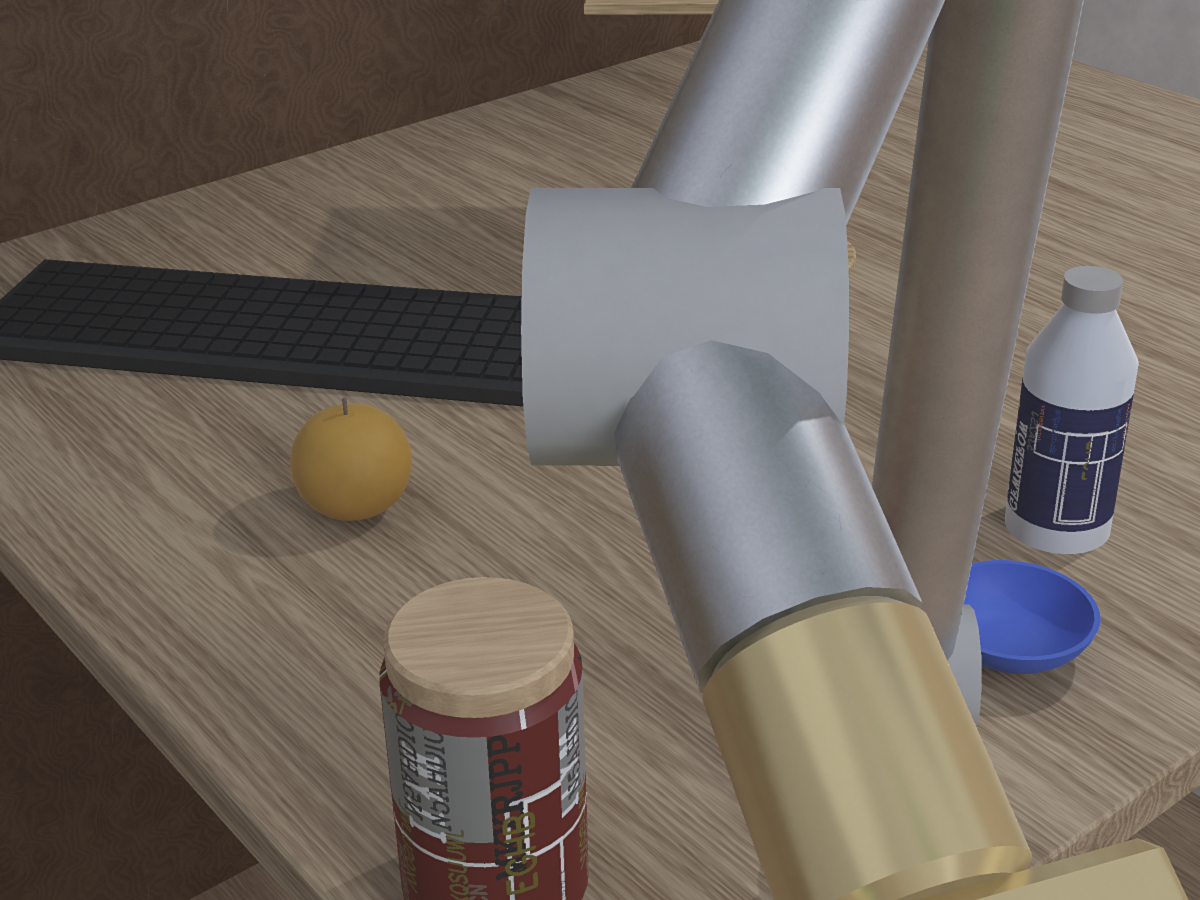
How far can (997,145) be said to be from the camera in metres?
0.495

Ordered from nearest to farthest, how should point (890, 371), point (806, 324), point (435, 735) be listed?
point (806, 324) → point (890, 371) → point (435, 735)

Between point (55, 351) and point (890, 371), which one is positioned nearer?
point (890, 371)

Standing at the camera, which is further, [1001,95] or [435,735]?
[435,735]

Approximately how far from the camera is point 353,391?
3.690 ft

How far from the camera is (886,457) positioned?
1.989 feet

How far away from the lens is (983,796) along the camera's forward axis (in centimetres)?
26.6

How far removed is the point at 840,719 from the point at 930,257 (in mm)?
290

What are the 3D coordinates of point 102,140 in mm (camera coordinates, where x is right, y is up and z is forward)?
(-391, 243, 1352)

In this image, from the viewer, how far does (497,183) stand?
1.415 m

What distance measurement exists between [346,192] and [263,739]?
67.0 cm

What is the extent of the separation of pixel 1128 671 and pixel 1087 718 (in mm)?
46

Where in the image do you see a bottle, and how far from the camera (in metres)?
(1073,419), 0.911 metres

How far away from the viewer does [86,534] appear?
0.989 m

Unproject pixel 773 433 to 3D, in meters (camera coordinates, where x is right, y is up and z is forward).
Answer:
(0.030, 0.003, 0.295)

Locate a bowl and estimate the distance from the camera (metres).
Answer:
[1029,616], 0.900 metres

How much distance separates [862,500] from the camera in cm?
29.5

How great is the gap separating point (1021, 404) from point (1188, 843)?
3.375 ft

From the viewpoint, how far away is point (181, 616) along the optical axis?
921 millimetres
